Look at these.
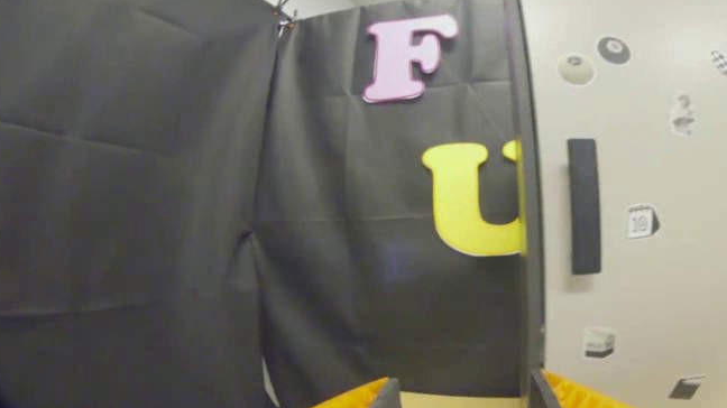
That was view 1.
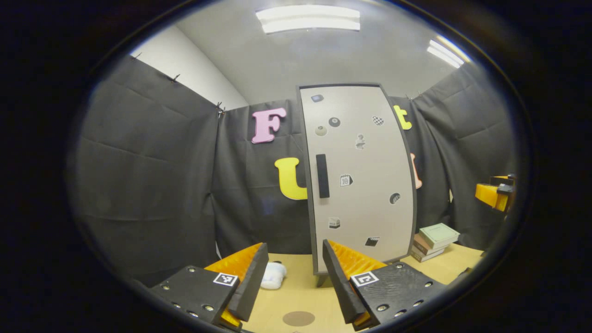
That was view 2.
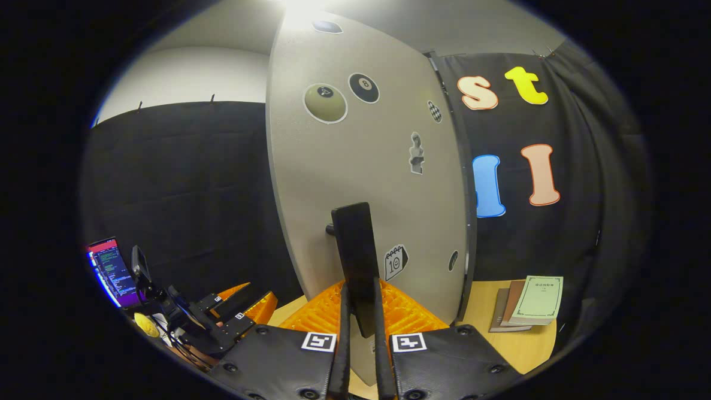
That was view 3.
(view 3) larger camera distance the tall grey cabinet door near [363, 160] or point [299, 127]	the tall grey cabinet door near [363, 160]
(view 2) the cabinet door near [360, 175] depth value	420 millimetres
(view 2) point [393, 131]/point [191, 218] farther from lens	point [191, 218]
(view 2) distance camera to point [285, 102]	1109 millimetres
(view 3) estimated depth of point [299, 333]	62 millimetres
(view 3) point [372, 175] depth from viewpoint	175 millimetres
